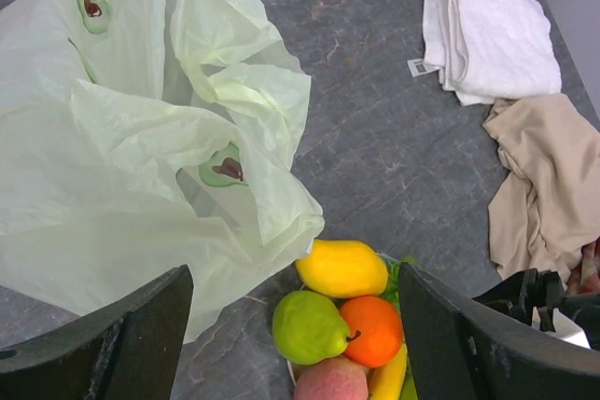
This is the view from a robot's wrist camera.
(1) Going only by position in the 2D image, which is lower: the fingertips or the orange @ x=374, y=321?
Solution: the orange @ x=374, y=321
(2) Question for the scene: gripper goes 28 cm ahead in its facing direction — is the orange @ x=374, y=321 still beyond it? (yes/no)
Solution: no
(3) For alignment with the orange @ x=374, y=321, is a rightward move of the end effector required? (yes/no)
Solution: yes
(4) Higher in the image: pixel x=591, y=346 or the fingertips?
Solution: the fingertips
